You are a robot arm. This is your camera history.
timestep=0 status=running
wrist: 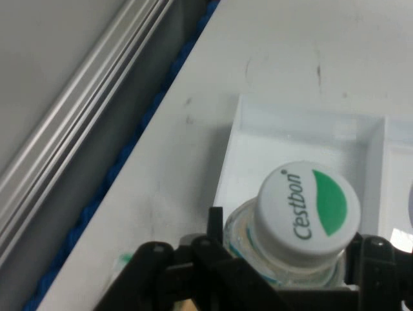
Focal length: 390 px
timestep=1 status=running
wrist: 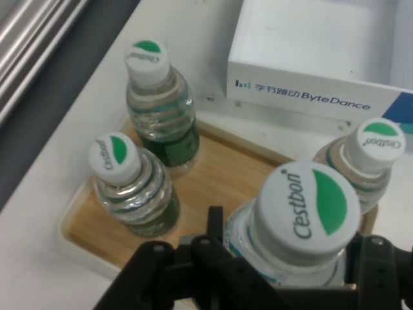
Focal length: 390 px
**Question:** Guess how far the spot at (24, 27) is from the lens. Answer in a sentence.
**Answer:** I'd estimate 0.576 metres.

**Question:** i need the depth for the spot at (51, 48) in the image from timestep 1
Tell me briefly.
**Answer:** Close to 0.620 metres.

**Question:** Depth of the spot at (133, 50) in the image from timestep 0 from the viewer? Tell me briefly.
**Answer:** About 0.782 metres.

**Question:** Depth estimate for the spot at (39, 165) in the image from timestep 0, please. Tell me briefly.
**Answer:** 0.640 metres or so.

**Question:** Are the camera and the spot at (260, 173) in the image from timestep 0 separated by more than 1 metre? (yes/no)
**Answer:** no

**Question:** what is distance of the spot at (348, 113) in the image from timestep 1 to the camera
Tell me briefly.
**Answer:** 0.451 metres.

